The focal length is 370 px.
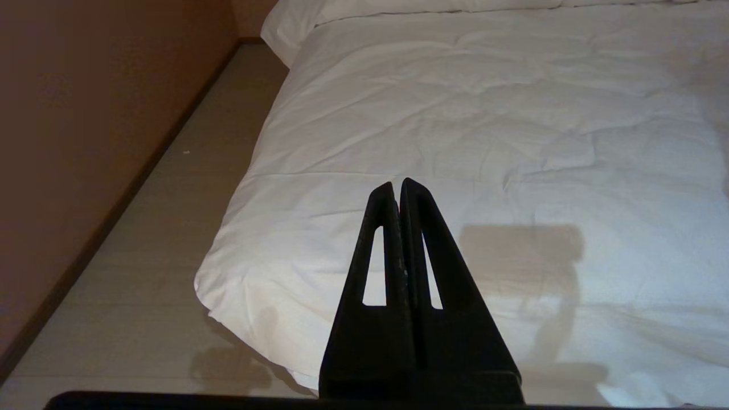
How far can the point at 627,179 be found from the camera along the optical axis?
0.512 meters

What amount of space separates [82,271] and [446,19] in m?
1.335

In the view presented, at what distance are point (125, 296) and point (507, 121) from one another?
3.728ft

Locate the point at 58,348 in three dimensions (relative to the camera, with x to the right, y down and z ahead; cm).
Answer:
(-83.1, 37.3, 98.8)

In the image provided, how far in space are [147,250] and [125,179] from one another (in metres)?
0.333

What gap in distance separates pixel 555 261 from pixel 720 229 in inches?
8.65

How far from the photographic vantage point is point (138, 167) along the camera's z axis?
141.2 centimetres

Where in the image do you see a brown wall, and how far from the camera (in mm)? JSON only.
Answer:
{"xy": [86, 114], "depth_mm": 1162}

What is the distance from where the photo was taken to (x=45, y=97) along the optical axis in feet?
3.351

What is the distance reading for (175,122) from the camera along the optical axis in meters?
1.651

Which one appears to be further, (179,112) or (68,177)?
(179,112)

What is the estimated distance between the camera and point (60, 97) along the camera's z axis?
107.0cm

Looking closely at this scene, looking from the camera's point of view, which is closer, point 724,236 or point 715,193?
point 724,236

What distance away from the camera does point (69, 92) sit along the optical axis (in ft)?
3.593

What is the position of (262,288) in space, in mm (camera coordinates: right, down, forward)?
(-129, 98, 462)

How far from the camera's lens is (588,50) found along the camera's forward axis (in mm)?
847

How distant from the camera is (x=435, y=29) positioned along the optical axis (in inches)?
36.70

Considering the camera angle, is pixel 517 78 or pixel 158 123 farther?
pixel 158 123
